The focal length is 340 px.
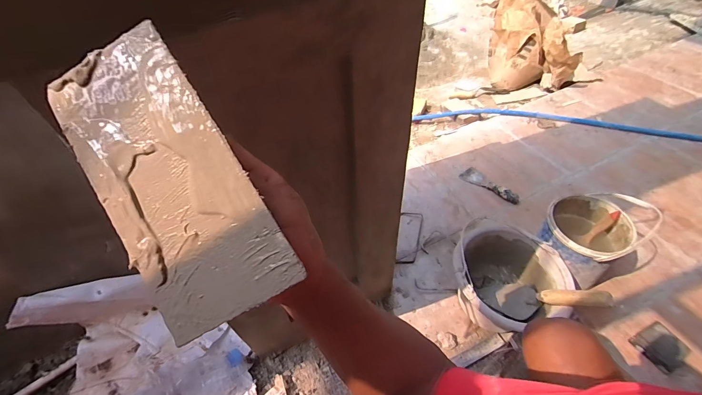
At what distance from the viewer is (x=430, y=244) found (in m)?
0.950

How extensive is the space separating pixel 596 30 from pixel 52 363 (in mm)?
2454

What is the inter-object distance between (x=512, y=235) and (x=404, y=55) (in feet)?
1.863

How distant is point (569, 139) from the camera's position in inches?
46.95

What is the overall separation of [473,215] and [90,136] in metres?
0.965

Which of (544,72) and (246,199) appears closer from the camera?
(246,199)

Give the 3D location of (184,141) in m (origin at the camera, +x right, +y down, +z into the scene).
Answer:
(-0.090, -0.030, 0.182)

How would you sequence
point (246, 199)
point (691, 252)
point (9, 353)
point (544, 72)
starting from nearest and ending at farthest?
1. point (246, 199)
2. point (9, 353)
3. point (691, 252)
4. point (544, 72)

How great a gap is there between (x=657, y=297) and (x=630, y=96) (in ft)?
2.818

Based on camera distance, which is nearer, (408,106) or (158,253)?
(158,253)

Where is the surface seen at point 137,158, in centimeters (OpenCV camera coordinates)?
(-11.8, -2.1, 18.6)

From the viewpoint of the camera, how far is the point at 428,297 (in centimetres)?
84.9

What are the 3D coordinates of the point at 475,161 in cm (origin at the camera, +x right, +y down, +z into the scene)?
(42.4, -12.2, 114.7)

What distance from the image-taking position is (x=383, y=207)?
1.912 ft

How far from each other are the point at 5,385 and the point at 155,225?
0.866m

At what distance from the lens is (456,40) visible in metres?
1.967

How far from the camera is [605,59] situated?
1536 mm

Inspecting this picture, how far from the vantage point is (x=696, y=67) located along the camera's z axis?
4.470 feet

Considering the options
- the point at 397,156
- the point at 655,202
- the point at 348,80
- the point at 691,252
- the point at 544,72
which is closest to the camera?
the point at 348,80

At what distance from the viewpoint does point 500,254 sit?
0.819 metres

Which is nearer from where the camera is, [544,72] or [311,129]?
[311,129]

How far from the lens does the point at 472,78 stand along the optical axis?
5.404 ft

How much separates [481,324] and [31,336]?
97.1 cm
